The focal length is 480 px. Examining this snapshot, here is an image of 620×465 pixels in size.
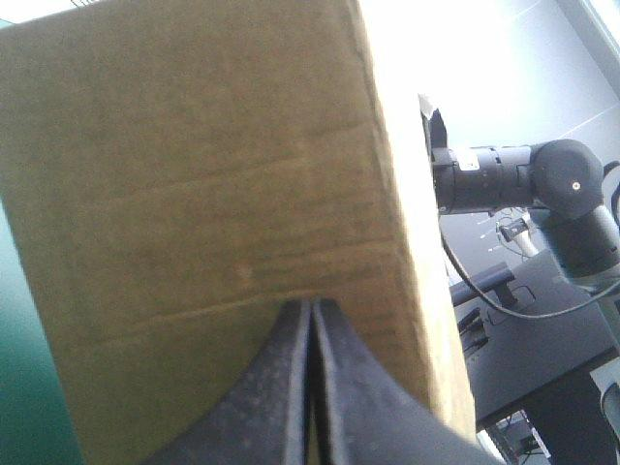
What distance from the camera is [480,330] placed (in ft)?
3.622

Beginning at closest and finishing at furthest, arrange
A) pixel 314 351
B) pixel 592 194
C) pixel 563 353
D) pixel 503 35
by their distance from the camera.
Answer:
pixel 314 351
pixel 592 194
pixel 563 353
pixel 503 35

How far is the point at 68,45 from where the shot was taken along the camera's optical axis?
111 millimetres

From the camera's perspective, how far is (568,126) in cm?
328.0

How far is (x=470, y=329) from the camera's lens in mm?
1134

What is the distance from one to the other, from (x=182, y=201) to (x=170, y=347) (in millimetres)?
38

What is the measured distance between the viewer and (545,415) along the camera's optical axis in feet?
3.143

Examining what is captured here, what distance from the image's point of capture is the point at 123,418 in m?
0.127

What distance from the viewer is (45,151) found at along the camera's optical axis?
0.381 feet

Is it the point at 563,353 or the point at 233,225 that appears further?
the point at 563,353

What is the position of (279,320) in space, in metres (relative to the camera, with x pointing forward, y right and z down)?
(0.104, -0.006, 0.024)

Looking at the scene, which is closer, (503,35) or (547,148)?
(547,148)

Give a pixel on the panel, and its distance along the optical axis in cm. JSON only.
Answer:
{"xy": [194, 193], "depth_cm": 11.5}

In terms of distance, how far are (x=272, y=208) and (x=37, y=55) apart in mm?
65

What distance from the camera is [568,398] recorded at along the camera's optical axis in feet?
3.028

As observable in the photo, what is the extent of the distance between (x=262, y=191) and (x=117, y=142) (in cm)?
3.6

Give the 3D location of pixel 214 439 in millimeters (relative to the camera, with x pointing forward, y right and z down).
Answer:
(64, -12, 31)

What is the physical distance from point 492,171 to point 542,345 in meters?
0.683
